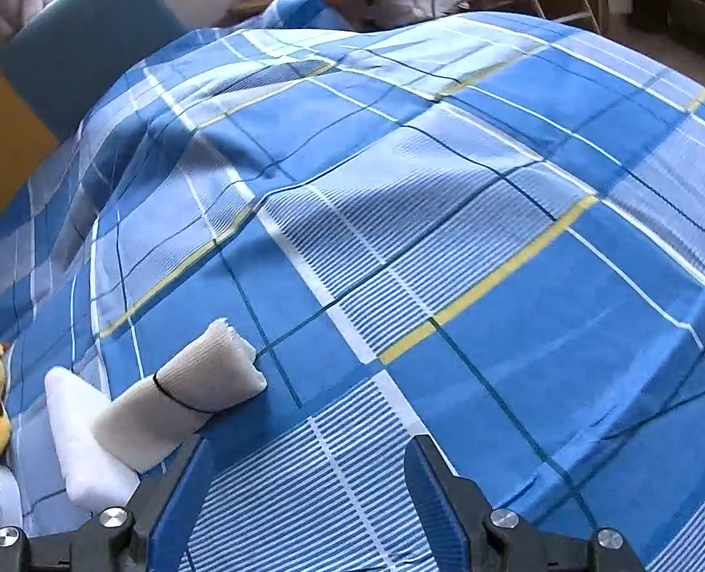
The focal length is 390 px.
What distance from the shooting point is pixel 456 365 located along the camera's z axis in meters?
0.173

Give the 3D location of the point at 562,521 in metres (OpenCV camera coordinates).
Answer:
(0.087, 0.088, 0.116)

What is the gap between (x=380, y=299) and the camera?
0.681ft

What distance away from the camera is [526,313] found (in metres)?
0.176

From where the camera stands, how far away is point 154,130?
0.377 meters

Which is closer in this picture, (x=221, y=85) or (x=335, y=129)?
(x=335, y=129)

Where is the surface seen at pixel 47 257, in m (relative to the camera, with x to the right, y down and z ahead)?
(-0.464, -0.061, 0.463)

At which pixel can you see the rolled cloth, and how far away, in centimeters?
(189, 394), 17.7 centimeters

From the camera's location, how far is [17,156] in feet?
1.899

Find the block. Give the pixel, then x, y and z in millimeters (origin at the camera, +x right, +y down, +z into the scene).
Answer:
[83, 445], at (-141, 81, 155)

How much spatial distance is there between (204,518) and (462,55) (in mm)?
433

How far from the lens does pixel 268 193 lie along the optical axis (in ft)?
0.900

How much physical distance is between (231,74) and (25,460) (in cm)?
46.1

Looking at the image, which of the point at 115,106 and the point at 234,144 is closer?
the point at 234,144

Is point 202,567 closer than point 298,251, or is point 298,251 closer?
point 202,567

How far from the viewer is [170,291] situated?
26.8 centimetres

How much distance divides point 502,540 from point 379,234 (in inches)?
7.39

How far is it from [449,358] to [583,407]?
6.8 cm

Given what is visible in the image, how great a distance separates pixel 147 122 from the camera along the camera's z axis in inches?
15.28
